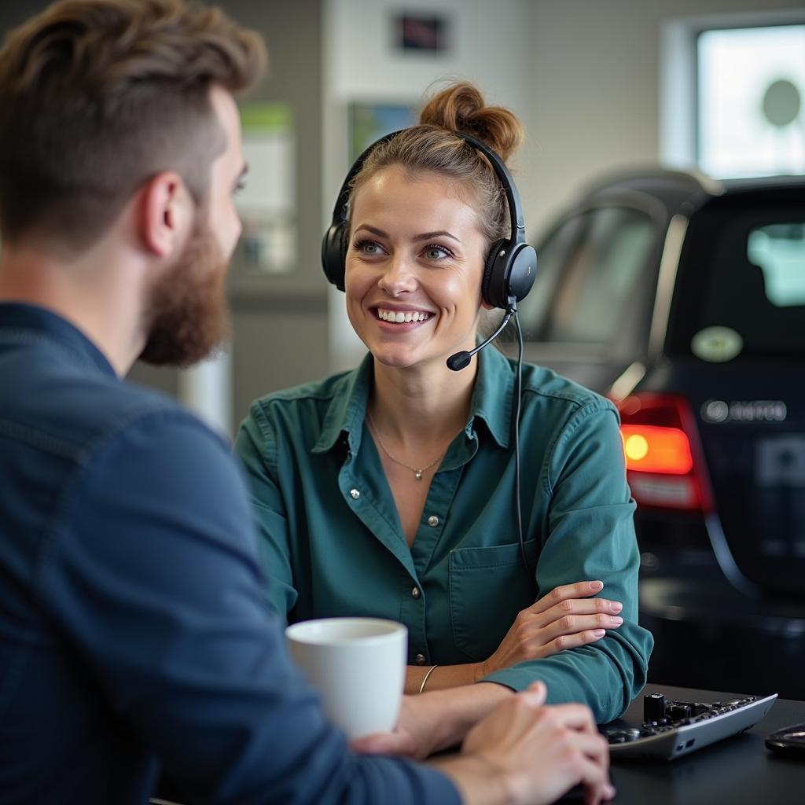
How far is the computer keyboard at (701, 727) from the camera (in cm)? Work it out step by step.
Opposite edges: (604, 735), (777, 695)
Real size ≈ 15.4 cm
Size in pixels = sqrt((777 - 604)^2 + (735 - 695)^2) = 178 px
Focal length ≈ 2120 px
Distance = focal length * real size / size in pixels = 2120 * 15.4 / 178 = 183.4 cm
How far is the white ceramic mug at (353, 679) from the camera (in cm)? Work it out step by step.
Opposite edges: (351, 617), (351, 740)
Real size ≈ 9.9 cm
Size in pixels = 740 - 617 = 123 px
Distance = focal length * real size / size in pixels = 2120 * 9.9 / 123 = 170.6 cm
